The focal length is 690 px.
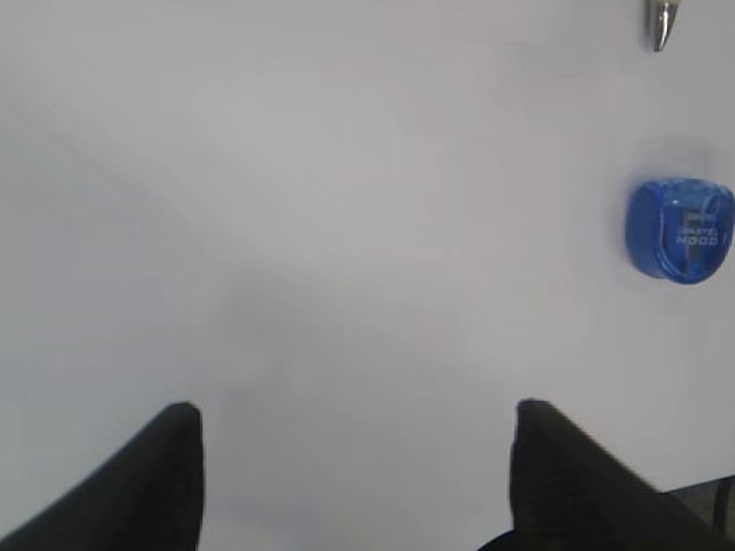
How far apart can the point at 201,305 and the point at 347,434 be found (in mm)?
75

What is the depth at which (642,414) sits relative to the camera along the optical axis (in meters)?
0.299

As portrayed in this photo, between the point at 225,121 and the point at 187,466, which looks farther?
the point at 225,121

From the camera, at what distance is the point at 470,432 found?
281 millimetres

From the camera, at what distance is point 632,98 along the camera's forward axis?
27.3cm

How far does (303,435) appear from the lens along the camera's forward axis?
0.864 feet

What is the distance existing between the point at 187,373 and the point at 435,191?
0.112m

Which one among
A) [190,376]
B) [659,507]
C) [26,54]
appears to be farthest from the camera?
[190,376]

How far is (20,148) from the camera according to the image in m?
0.223

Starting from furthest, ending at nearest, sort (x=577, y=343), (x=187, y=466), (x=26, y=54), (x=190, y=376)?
(x=577, y=343)
(x=190, y=376)
(x=26, y=54)
(x=187, y=466)

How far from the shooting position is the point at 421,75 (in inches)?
9.87

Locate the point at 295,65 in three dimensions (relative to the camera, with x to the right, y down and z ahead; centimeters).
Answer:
(-2.5, -7.2, 23.9)

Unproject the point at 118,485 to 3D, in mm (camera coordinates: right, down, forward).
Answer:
(-32, 27, 89)

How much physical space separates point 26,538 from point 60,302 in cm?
17.1

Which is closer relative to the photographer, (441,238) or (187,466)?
(187,466)

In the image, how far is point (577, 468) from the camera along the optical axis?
0.095 m

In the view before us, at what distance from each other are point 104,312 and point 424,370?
0.393 feet

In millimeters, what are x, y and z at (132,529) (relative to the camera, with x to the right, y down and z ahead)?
(-29, 31, 85)

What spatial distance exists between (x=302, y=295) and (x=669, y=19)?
0.556 ft

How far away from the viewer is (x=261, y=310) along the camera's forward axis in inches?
9.89

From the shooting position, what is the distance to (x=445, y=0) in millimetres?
249

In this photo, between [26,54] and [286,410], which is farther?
[286,410]

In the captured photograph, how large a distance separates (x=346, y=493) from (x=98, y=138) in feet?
0.522
